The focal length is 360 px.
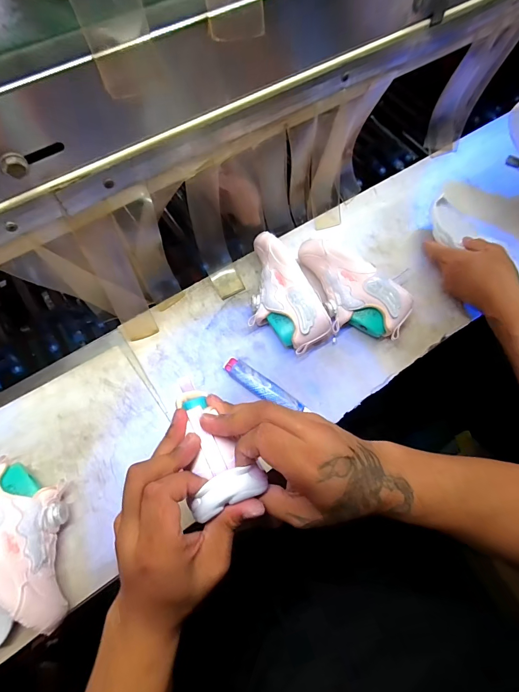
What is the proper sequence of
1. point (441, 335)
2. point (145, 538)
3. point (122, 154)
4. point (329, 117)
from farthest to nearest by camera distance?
point (441, 335) > point (329, 117) > point (122, 154) > point (145, 538)

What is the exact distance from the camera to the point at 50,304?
0.600m

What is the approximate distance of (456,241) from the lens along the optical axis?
21.10 inches

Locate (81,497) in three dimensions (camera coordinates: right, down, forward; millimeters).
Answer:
(-224, 190, 449)

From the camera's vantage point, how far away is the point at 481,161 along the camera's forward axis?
0.684m

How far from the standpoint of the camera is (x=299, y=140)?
470 mm

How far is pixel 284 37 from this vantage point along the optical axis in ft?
1.948

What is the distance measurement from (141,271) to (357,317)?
311 mm

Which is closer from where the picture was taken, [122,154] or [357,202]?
[122,154]

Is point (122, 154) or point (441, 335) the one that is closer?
point (122, 154)

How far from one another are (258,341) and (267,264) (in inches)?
4.48

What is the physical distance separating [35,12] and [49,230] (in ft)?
0.572

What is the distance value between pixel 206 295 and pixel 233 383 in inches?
5.83

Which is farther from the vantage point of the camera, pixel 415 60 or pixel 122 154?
pixel 415 60

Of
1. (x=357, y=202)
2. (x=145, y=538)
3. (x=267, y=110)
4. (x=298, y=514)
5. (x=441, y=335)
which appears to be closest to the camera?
(x=145, y=538)

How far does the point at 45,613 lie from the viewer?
14.32 inches

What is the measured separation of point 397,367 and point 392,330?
2.25 inches

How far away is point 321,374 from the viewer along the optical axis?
51.6 centimetres

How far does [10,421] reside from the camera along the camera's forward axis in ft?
1.584

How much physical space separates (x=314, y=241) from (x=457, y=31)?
0.336 meters

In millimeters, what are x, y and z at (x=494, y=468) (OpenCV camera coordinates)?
(209, 109, 319)

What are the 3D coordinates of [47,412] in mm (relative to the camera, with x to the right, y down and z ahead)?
(-287, 90, 486)

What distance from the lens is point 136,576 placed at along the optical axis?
247 millimetres
